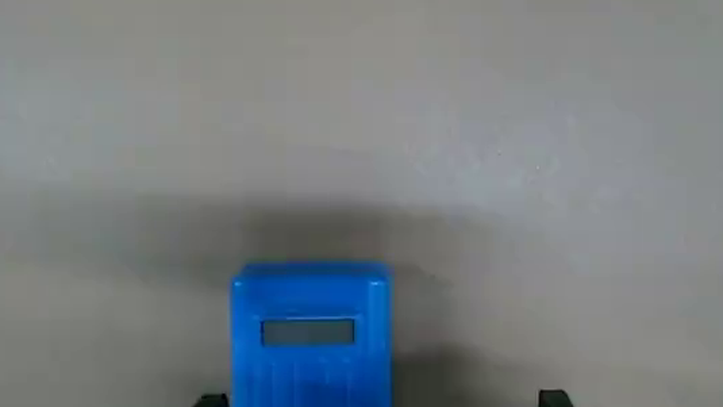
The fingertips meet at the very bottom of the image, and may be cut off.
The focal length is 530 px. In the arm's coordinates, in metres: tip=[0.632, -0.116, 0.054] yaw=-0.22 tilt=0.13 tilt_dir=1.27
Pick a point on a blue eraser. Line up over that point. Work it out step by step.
Blue eraser: at (312, 348)
Spot straight below the gripper: (391, 378)
Error right in the image ~ -0.025 m
Error up in the image ~ 0.011 m
Image right, in the arm's axes = (cos(yaw), sin(yaw)) = (cos(-0.22), sin(-0.22)) = (0.976, -0.218)
Image up, in the arm's axes = (-sin(yaw), cos(yaw)) = (0.218, 0.976)
Move = error right * image right + error up * image up = -0.025 * (0.976, -0.218) + 0.011 * (0.218, 0.976) = (-0.022, 0.016) m
New position = tip + move = (0.632, -0.116) + (-0.022, 0.016) = (0.610, -0.100) m
Distance to move = sqrt((-0.022)**2 + 0.016**2) = 0.027 m
Lined up before the move (within 0.02 m)? 0.027 >= 0.02, so no
